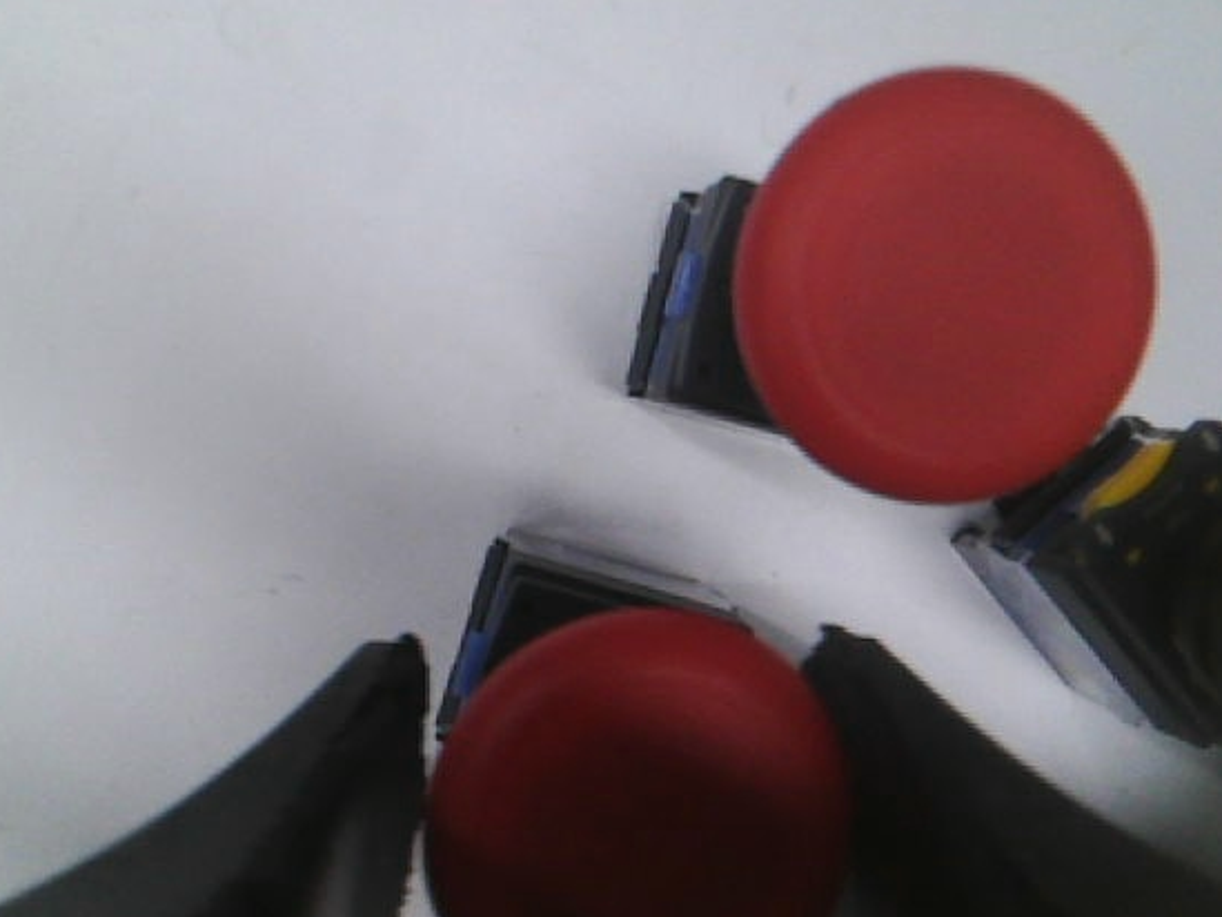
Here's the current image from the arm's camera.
> Any idea how wide the red button @ (947, 265) is?
a) 0.038 m
b) 0.073 m
a
> depth from camera for the red button @ (947, 265)
a) 0.096 m
b) 0.187 m
a
